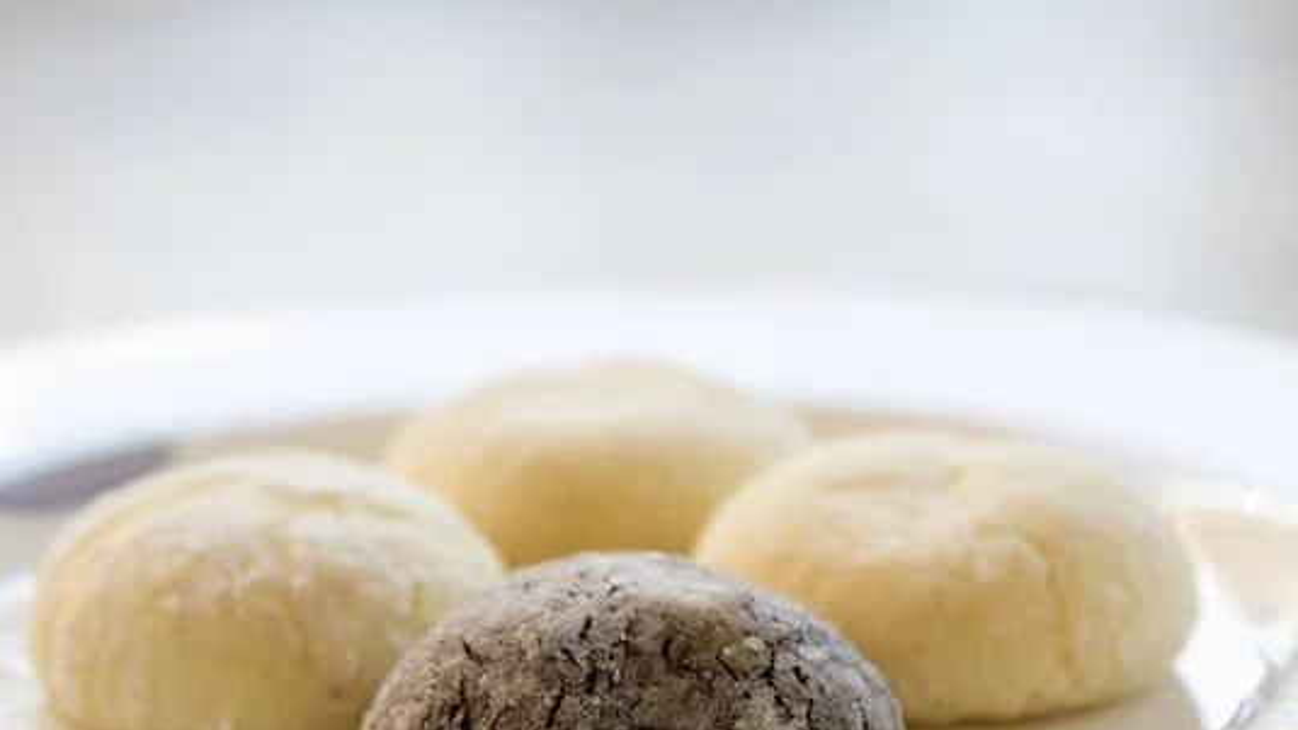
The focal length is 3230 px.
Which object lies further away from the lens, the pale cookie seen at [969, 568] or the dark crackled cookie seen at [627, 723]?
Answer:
That's the pale cookie.
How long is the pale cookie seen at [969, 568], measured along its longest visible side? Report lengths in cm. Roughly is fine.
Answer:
Around 5 centimetres long.
